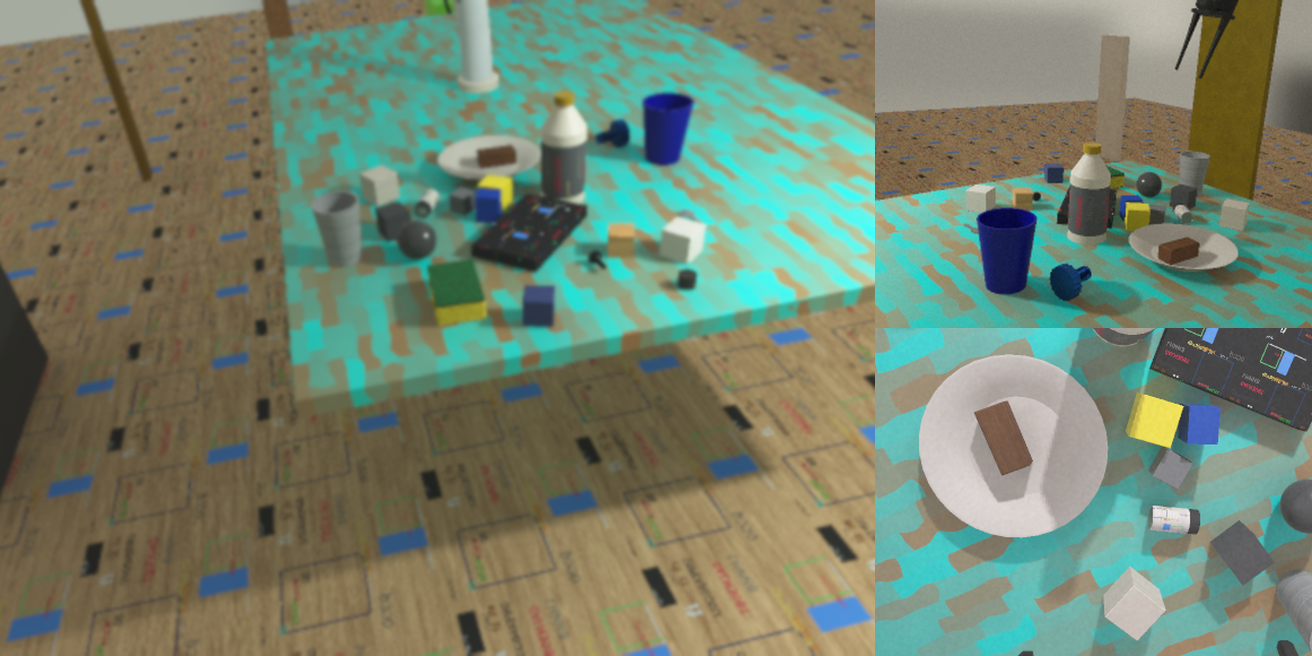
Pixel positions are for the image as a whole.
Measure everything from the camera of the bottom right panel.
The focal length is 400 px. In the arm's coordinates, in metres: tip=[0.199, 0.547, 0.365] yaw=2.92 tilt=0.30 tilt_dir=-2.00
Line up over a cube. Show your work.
Cube: pixel (1170, 467)
Going straight down, the gripper lands at: (1112, 467)
Gap right in the picture ≈ 0.054 m
Gap up in the picture ≈ 0.004 m
Picture right, in the arm's axes = (cos(yaw), sin(yaw)) = (cos(2.92), sin(2.92)) = (-0.976, 0.220)
Picture up, in the arm's axes = (-sin(yaw), cos(yaw)) = (-0.220, -0.976)
Move = gap right × picture right + gap up × picture up = 0.054 × (-0.976, 0.220) + 0.004 × (-0.220, -0.976) = (-0.054, 0.008) m
Target = tip + move = (0.199, 0.547) + (-0.054, 0.008) = (0.145, 0.555) m
Length of the move = √((-0.054)² + 0.008²) = 0.055 m
Lined up to begin with (within 0.02 m)? 0.055 ≥ 0.02, so no
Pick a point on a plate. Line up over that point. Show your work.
Plate: pixel (1045, 431)
Going straight down, the gripper lands at: (1112, 467)
Gap right in the picture ≈ -0.066 m
Gap up in the picture ≈ 0.041 m
Picture right, in the arm's axes = (cos(yaw), sin(yaw)) = (cos(2.92), sin(2.92)) = (-0.976, 0.220)
Picture up, in the arm's axes = (-sin(yaw), cos(yaw)) = (-0.220, -0.976)
Move = gap right × picture right + gap up × picture up = -0.066 × (-0.976, 0.220) + 0.041 × (-0.220, -0.976) = (0.055, -0.055) m
Target = tip + move = (0.199, 0.547) + (0.055, -0.055) = (0.254, 0.492) m
Length of the move = √(0.055² + (-0.055)²) = 0.078 m
Lined up to begin with (within 0.02 m)? 0.078 ≥ 0.02, so no
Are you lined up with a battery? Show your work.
Battery: pixel (1173, 519)
Going straight down, the gripper lands at: (1112, 467)
Gap right in the picture ≈ 0.059 m
Gap up in the picture ≈ -0.051 m
Picture right, in the arm's axes = (cos(yaw), sin(yaw)) = (cos(2.92), sin(2.92)) = (-0.976, 0.220)
Picture up, in the arm's axes = (-sin(yaw), cos(yaw)) = (-0.220, -0.976)
Move = gap right × picture right + gap up × picture up = 0.059 × (-0.976, 0.220) + (-0.051) × (-0.220, -0.976) = (-0.046, 0.063) m
Target = tip + move = (0.199, 0.547) + (-0.046, 0.063) = (0.153, 0.610) m
Length of the move = √((-0.046)² + 0.063²) = 0.078 m
Lined up (within 0.02 m)? 0.078 ≥ 0.02, so no
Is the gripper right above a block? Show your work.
Block: pixel (1199, 424)
Going straight down, the gripper lands at: (1112, 467)
Gap right in the picture ≈ 0.081 m
Gap up in the picture ≈ 0.046 m
Picture right, in the arm's axes = (cos(yaw), sin(yaw)) = (cos(2.92), sin(2.92)) = (-0.976, 0.220)
Picture up, in the arm's axes = (-sin(yaw), cos(yaw)) = (-0.220, -0.976)
Move = gap right × picture right + gap up × picture up = 0.081 × (-0.976, 0.220) + 0.046 × (-0.220, -0.976) = (-0.089, -0.027) m
Target = tip + move = (0.199, 0.547) + (-0.089, -0.027) = (0.110, 0.520) m
Length of the move = √((-0.089)² + (-0.027)²) = 0.093 m
Lined up (within 0.02 m)? 0.093 ≥ 0.02, so no
